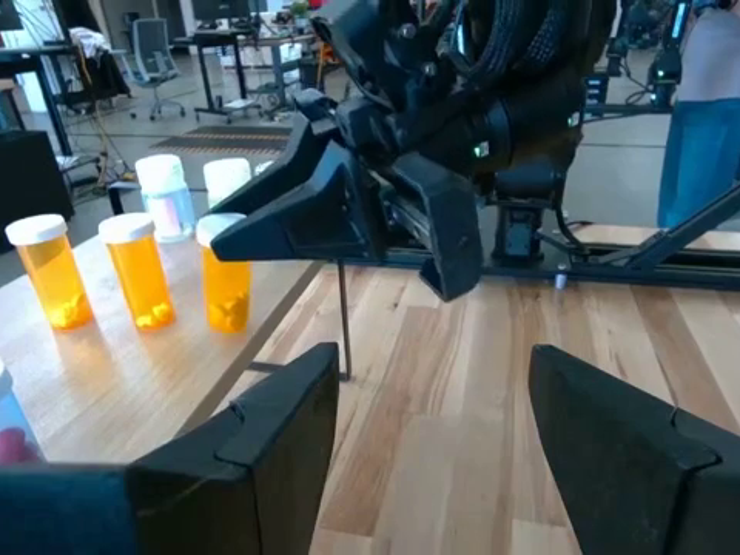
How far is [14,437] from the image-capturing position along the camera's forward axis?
0.170 meters

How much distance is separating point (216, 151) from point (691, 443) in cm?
441.7

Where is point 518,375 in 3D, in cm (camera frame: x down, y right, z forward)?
(9.1, 13.9, 45.8)

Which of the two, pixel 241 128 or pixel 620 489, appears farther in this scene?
pixel 241 128

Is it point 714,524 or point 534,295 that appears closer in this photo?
point 714,524

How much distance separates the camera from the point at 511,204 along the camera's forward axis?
23.36 inches

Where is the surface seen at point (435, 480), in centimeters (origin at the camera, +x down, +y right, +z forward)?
(14.9, 4.9, 36.3)

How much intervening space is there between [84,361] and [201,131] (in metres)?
5.000

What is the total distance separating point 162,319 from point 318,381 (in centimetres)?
23.7

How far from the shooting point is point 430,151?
0.227 m

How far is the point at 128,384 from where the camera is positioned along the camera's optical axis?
0.251 m

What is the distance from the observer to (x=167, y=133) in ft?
15.613

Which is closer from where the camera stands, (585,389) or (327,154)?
(585,389)

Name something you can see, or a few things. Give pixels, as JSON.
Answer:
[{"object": "person", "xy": [736, 93]}]

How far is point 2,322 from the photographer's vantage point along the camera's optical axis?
1.010 feet

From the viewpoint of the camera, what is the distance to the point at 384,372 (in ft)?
1.561

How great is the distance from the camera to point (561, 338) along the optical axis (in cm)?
50.5

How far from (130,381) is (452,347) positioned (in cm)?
32.3
